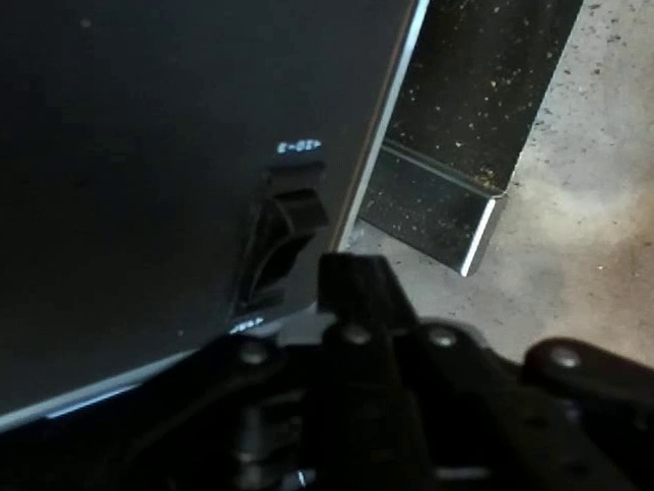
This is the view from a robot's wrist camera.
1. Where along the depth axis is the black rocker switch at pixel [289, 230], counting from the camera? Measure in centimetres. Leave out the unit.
18.2
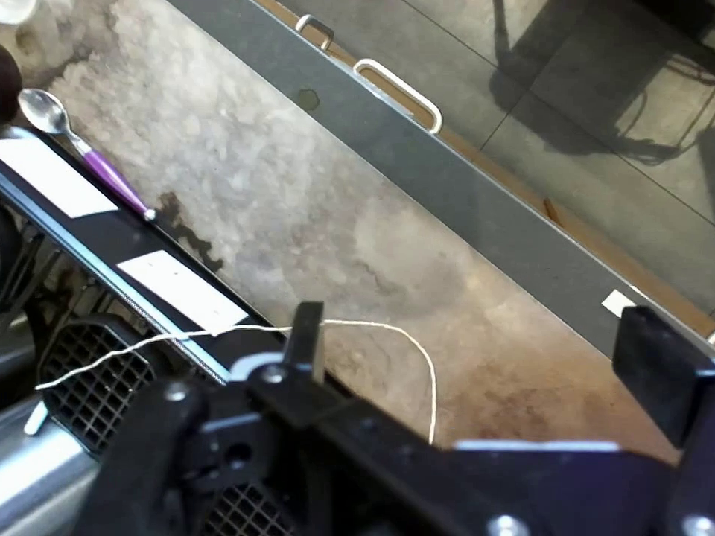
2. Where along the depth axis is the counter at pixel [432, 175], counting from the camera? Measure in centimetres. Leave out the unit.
41.8
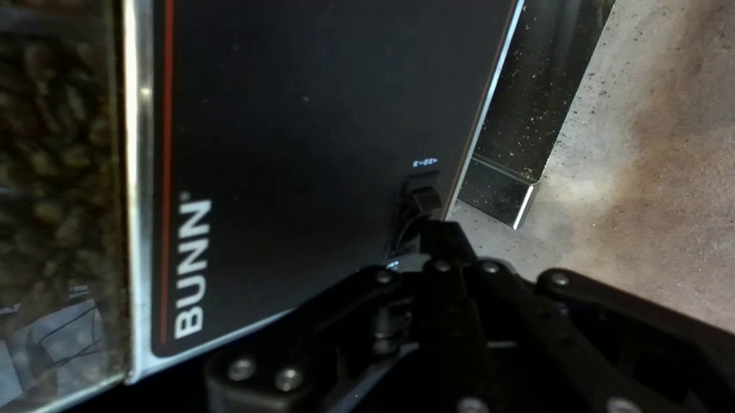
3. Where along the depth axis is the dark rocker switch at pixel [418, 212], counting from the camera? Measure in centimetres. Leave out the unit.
17.9
